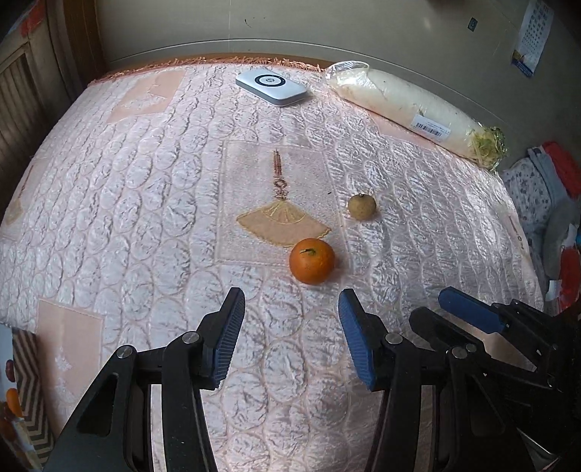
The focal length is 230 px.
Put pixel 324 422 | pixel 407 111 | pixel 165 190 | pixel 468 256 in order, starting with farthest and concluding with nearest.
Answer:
pixel 407 111, pixel 468 256, pixel 165 190, pixel 324 422

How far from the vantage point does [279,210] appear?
195 mm

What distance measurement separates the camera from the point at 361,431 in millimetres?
121

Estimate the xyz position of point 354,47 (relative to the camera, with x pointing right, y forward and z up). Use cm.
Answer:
(17.2, 45.4, 50.9)

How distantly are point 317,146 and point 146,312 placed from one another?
22.9 cm

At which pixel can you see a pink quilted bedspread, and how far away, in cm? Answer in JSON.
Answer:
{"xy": [150, 203], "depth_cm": 17.8}

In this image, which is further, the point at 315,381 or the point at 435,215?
the point at 435,215

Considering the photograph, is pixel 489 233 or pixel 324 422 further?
pixel 489 233

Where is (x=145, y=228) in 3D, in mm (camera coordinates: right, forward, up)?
(-122, 168, 7)

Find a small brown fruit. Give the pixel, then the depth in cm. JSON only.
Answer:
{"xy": [361, 206], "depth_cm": 18.7}

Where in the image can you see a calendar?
(531, 42)

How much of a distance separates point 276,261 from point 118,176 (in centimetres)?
18.8

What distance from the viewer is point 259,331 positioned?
0.15 meters

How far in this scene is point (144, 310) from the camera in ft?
0.46

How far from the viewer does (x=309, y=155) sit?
9.17 inches

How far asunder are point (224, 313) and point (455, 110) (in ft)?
1.24

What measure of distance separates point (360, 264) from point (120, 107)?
38.3cm

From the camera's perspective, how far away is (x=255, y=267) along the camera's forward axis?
0.17 meters

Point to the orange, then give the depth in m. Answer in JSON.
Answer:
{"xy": [311, 260], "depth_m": 0.150}

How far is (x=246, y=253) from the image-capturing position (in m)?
0.17

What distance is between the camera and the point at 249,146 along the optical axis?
22.5 cm
